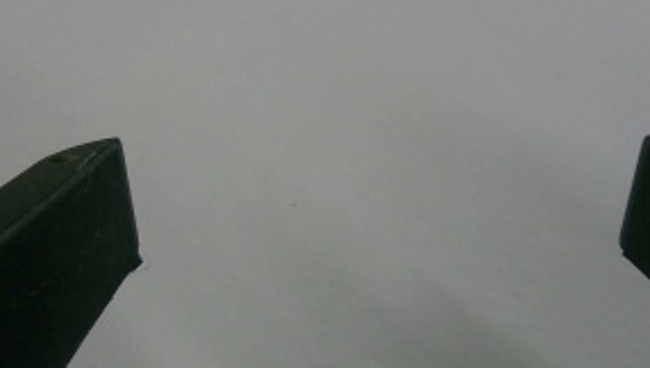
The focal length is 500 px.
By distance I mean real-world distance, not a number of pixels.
The distance from the spot at pixel x=503, y=135 to the spot at pixel x=494, y=64 is 3.9 centimeters.
The distance from the spot at pixel x=439, y=98 to the spot at pixel x=614, y=285 is 9.0 centimeters.
The distance from the spot at pixel x=117, y=253 to the spot at pixel x=496, y=350 is 9.8 centimeters.
The spot at pixel x=257, y=46 is at a depth of 22.6 centimeters.
Measured from the camera, the spot at pixel x=117, y=253 is 8.4 centimeters away.
From the lens, the spot at pixel x=614, y=285 is about 13.6 centimeters away.
The picture puts the spot at pixel x=494, y=64 at a depth of 19.8 centimeters.
Between the spot at pixel x=496, y=350 and the spot at pixel x=439, y=98, the lens is nearest to the spot at pixel x=496, y=350.
